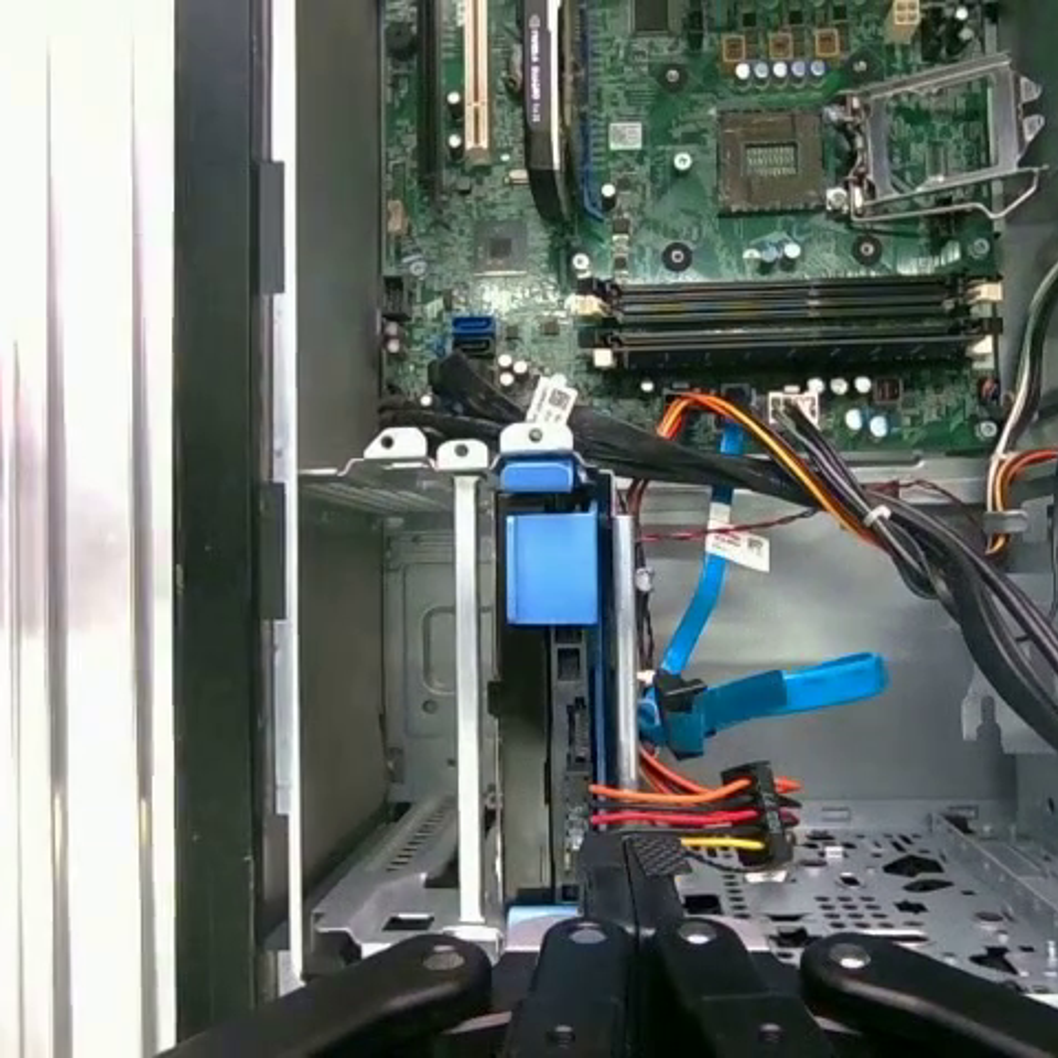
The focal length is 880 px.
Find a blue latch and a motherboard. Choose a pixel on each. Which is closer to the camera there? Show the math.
Blue latch: pixel (695, 710), depth ≈ 25.3 cm
Motherboard: pixel (631, 188), depth ≈ 35.2 cm
Compare the depths: 25.3 < 35.2
Closer: blue latch
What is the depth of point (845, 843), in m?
0.331
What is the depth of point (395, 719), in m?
0.363
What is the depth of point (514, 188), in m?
0.355
